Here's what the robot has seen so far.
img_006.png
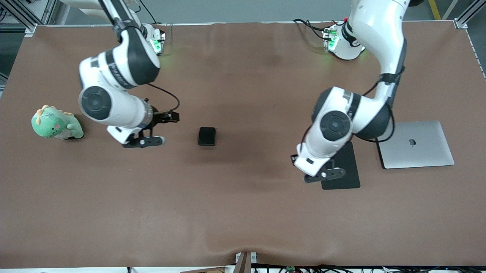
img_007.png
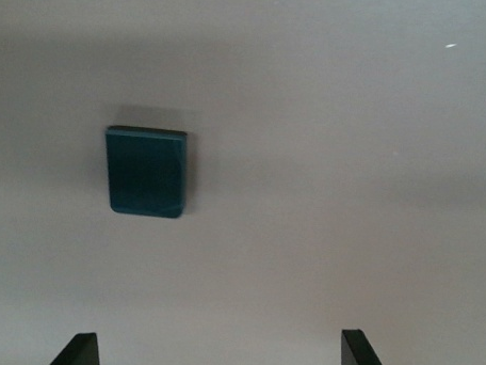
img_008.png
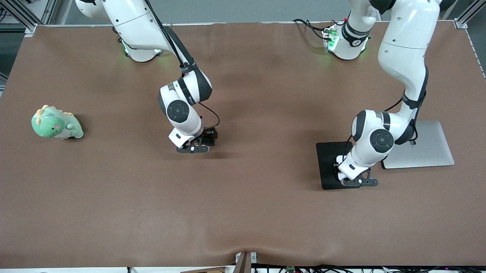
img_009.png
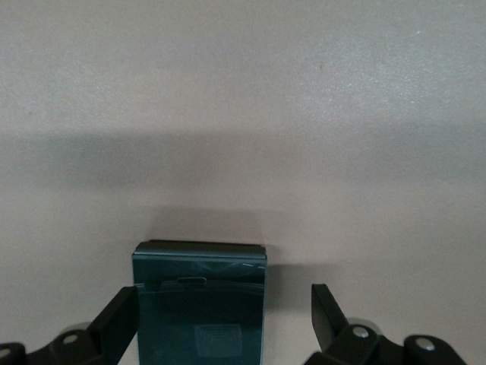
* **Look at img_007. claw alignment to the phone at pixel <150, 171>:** 0.075 meters to the left and 0.051 meters up.
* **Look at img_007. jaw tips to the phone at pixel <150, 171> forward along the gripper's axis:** 0.216 meters.
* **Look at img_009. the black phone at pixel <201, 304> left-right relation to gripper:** Left.
